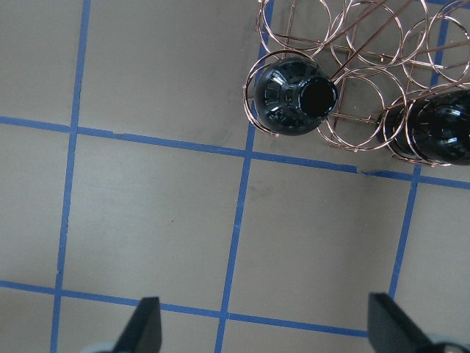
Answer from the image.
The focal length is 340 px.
the bottle at 296,95 gripper-relative location (centimetres; use signs: + is right and up and forward): (+2.7, +10.3, +7.4)
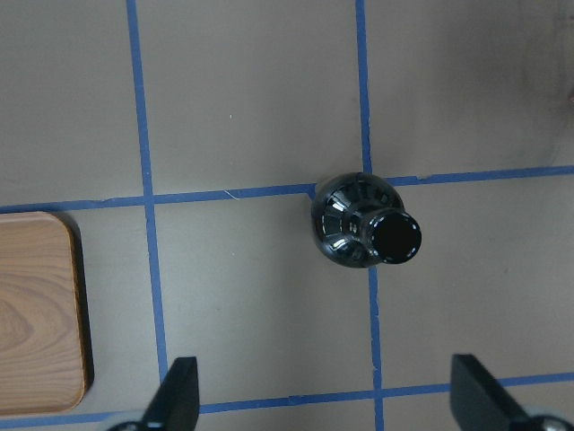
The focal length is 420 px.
the bottle at 363,228 gripper-relative location (centimetres; count right and up and forward as positive): (+2.8, +4.3, +7.4)
